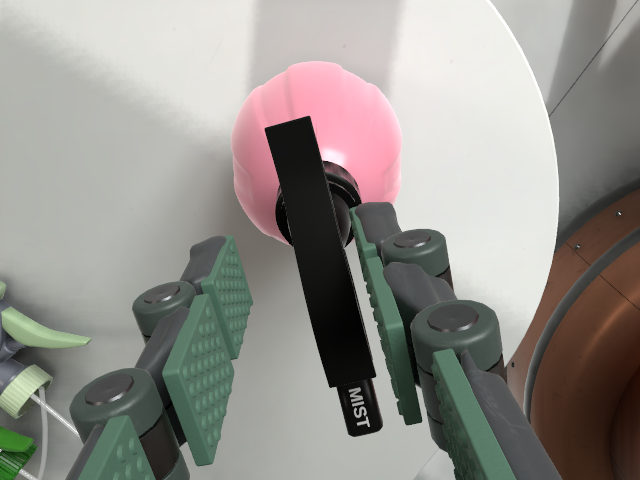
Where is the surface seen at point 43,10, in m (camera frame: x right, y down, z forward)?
(-0.147, -0.122, 0.324)

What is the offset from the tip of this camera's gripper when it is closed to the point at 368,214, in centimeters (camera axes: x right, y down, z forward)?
(2.0, -2.0, 0.2)

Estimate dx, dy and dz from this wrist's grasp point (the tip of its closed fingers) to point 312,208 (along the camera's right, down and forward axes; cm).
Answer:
(0.4, -2.2, 1.5)

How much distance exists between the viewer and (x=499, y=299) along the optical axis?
39.1 cm

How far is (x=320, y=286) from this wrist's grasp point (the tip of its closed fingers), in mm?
10

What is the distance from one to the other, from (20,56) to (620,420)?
2.151 ft

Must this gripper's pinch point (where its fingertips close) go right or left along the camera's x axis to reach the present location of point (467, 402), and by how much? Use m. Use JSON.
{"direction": "right", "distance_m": 0.028}

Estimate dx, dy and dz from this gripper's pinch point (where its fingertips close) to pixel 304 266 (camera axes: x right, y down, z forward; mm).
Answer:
(1, -5, 10)

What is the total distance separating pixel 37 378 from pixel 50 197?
0.116m

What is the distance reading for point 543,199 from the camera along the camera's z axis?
0.366 m

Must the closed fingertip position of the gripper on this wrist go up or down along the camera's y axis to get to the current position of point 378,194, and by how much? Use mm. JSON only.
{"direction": "up", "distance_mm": 31}

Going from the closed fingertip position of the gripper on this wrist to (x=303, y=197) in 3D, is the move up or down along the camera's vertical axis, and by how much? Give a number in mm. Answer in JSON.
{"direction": "up", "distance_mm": 26}

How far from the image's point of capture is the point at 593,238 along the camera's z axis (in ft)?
2.345

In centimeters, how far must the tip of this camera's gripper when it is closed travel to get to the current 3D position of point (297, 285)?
21.6

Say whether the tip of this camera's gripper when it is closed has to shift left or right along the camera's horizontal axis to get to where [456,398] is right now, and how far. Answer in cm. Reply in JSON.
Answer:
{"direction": "right", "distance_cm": 2.6}

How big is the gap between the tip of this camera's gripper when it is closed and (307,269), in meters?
0.011

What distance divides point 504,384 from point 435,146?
263 mm

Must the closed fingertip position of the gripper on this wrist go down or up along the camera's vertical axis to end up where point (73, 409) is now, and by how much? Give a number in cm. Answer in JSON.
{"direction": "down", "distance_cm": 1.8}

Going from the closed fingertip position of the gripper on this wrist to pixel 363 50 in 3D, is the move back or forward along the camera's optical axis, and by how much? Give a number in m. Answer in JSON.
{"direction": "forward", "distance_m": 0.164}

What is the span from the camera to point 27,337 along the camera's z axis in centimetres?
37.0
